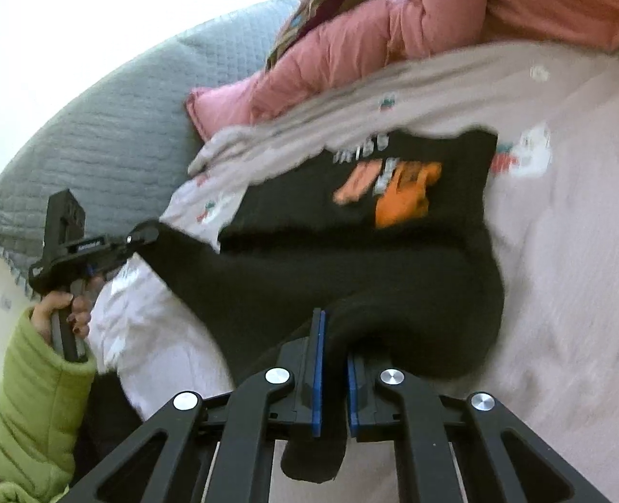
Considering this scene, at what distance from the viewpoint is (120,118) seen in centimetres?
80.3

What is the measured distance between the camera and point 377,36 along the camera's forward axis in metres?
0.498

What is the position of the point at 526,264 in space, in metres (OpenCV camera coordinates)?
(0.143, 0.009, 0.157)

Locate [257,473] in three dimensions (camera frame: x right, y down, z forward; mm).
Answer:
(-12, 46, 48)

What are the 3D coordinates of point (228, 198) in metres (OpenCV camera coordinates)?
(-0.178, -0.115, 0.621)

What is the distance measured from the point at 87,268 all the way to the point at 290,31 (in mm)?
780

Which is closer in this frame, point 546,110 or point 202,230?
point 546,110

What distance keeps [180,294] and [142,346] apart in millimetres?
138

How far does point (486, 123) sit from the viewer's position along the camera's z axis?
12.02 inches

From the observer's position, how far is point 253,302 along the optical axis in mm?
269

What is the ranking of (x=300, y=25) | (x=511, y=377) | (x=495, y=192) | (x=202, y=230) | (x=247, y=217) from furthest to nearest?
(x=300, y=25)
(x=202, y=230)
(x=247, y=217)
(x=495, y=192)
(x=511, y=377)

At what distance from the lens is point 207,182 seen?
0.786 metres

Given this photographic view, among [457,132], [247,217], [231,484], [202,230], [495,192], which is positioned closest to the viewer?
[231,484]

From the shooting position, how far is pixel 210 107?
0.930 m

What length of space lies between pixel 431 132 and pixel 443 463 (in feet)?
1.321

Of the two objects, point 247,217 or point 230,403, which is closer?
point 230,403

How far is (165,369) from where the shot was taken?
31.5 centimetres

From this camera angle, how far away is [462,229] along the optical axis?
217mm

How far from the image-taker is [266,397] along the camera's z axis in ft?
0.234

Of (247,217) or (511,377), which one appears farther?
(247,217)

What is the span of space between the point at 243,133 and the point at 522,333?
0.857 metres

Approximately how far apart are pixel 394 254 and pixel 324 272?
66 mm

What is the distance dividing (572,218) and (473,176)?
10.9 centimetres
